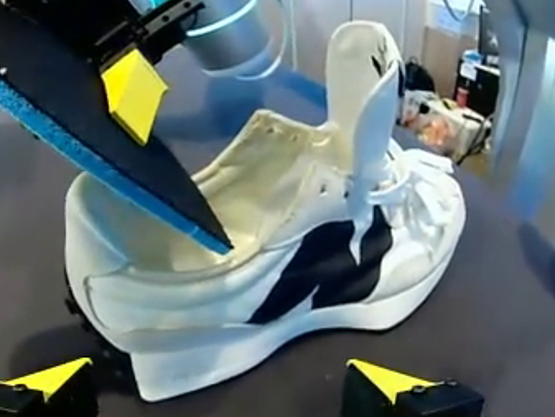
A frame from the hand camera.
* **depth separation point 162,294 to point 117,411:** 2.4 centimeters
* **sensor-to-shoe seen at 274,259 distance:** 15.1 centimeters
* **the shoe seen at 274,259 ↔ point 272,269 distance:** 0.6 centimeters
